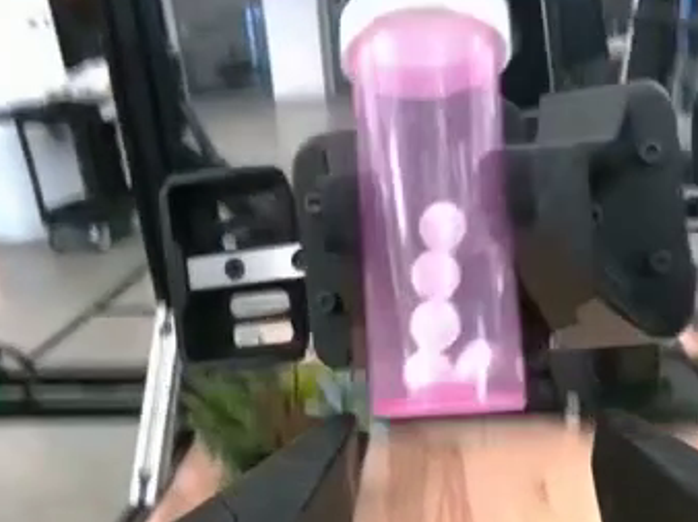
[request] the move, not forward, that aims the claw at the pink bottle? Measure in meters.
[reply] left: 0.009 and up: 0.062
[request] Say whether I should move up or down, in my camera's view, to point at the white cap.
[reply] up
[request] How far does the hand have to reach forward to get level with the white cap? Measure in meters. Number only.
[reply] 0.036
